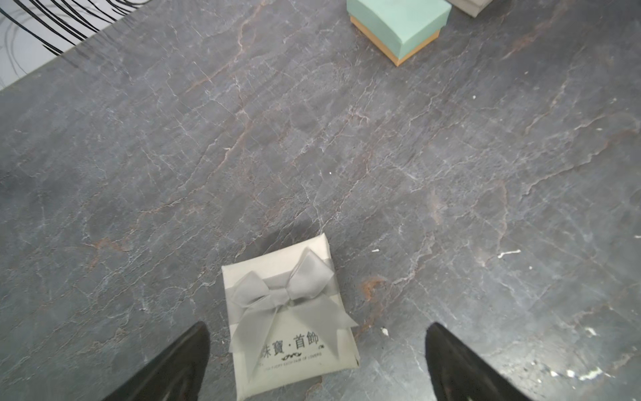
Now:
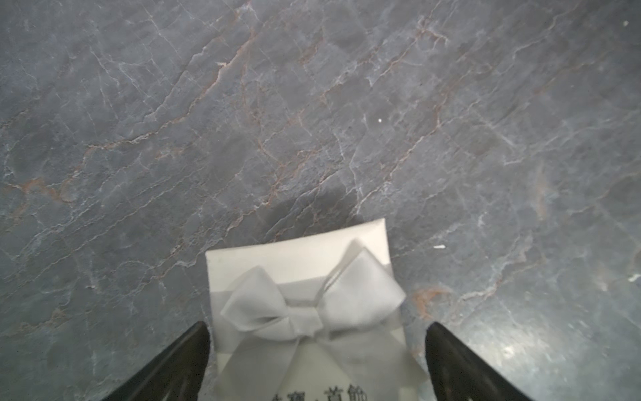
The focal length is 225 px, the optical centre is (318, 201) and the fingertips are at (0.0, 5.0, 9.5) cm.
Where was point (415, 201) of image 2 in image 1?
[357, 222]
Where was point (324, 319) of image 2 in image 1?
[290, 293]
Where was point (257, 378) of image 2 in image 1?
[253, 335]
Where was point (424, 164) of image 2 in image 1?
[360, 197]
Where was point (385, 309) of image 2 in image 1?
[323, 282]
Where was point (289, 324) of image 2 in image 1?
[270, 299]
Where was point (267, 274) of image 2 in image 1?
[257, 274]
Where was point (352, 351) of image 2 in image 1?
[307, 311]
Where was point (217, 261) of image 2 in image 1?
[228, 271]
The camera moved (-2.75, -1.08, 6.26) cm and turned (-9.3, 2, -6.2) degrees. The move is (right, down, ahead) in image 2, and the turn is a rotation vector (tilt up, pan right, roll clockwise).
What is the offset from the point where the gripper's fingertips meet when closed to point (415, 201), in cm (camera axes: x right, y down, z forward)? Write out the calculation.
In image 1: (357, 222)
Lens distortion: small
With the camera's turn undone = (357, 222) rotated by (9.3, -2, 6.2) degrees = (348, 189)
Shift in x = 348 - 415 = -67 px
Pixels from centre = 348 - 318 = 30 px
Depth = (focal length * move right - pixels from centre * move ahead) / shift = (225 * (-2.75) - 30 * 6.26) / (-67) = (-618.75 - 187.8) / (-67) = -806.55 / (-67) = 12.0 cm
Right of the camera = (x - centre x) * depth / focal length = (415 - 318) * 12.0 / 225 = 5.2 cm
Down from the camera = (y - centre y) * depth / focal length = (201 - 201) * 12.0 / 225 = 0.0 cm
From the fingertips = (right, down, depth) - fingertips = (5.2, 0.0, 12.0) - (0.0, 5.0, 9.5) = (5.2, -5.0, 2.5) cm
If I closed now, would that point be between the fingertips? no
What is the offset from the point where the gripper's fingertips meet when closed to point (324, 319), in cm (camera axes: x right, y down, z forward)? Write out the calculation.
In image 1: (290, 293)
Lens distortion: small
With the camera's turn undone = (290, 293) rotated by (9.3, -2, 6.2) degrees = (276, 249)
Shift in y = 249 - 319 = -70 px
Pixels from centre = 249 - 201 = 48 px
Depth = (focal length * move down - pixels from centre * move ahead) / shift = (225 * (-1.08) - 48 * 6.26) / (-70) = (-243 - 300.48) / (-70) = -543.48 / (-70) = 7.8 cm
Right of the camera ≈ 0.2 cm
Down from the camera ≈ 3.8 cm
From the fingertips = (right, down, depth) - fingertips = (0.2, 3.8, 7.8) - (0.0, 5.0, 9.5) = (0.2, -1.2, -1.7) cm
If I closed now, would that point be between the fingertips? no
